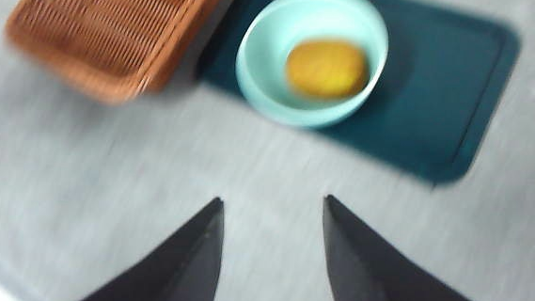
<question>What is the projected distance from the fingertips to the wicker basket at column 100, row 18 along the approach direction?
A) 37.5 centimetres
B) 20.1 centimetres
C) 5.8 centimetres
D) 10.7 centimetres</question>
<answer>A</answer>
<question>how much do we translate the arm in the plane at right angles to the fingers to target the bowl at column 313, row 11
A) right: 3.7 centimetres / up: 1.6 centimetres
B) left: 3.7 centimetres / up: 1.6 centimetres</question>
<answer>A</answer>
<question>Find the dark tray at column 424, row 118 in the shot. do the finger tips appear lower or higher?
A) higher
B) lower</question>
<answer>B</answer>
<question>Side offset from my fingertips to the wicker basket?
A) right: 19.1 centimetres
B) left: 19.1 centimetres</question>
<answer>B</answer>
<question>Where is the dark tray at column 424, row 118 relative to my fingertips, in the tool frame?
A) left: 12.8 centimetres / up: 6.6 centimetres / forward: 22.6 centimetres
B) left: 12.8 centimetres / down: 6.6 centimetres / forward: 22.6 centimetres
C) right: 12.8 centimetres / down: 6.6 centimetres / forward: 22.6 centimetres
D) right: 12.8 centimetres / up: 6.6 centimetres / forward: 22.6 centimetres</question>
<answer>C</answer>
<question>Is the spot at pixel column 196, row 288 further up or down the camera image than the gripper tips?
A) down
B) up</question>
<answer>A</answer>
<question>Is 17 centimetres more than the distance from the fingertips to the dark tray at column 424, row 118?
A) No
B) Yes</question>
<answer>A</answer>
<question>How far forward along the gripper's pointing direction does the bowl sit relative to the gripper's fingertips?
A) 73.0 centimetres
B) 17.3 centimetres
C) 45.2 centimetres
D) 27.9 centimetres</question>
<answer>D</answer>
